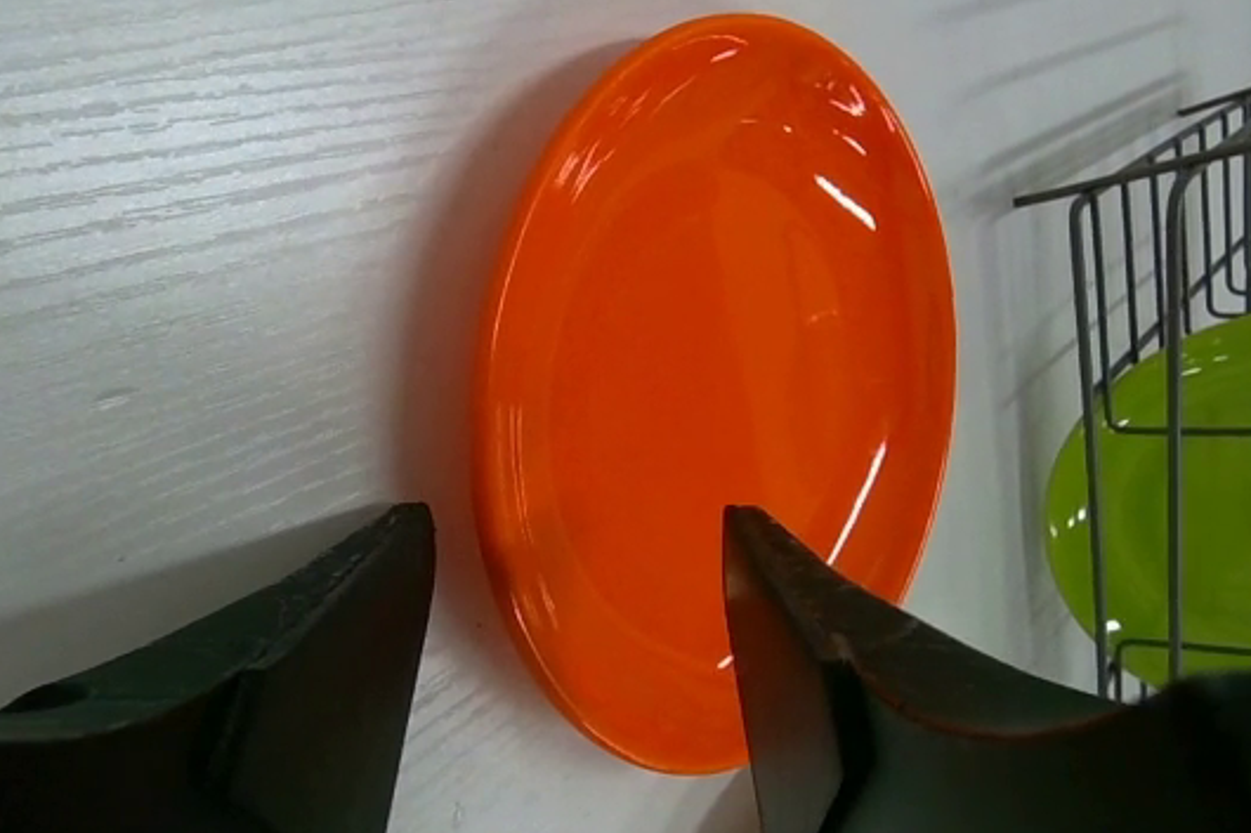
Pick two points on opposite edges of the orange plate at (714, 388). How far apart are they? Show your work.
Actual size: about 14.4 cm
Edges: (640, 766), (788, 23)
Size in the image = sqrt((788 - 640)^2 + (766 - 23)^2) = 758 px
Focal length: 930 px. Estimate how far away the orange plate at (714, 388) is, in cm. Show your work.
Depth = focal length * actual size / size in the image = 930 * 14.4 / 758 = 17.7 cm
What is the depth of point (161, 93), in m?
0.119
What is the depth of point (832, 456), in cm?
22.8
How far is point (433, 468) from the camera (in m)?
0.153
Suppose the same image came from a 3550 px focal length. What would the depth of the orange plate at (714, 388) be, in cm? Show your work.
Depth = focal length * actual size / size in the image = 3550 * 14.4 / 758 = 67.4 cm
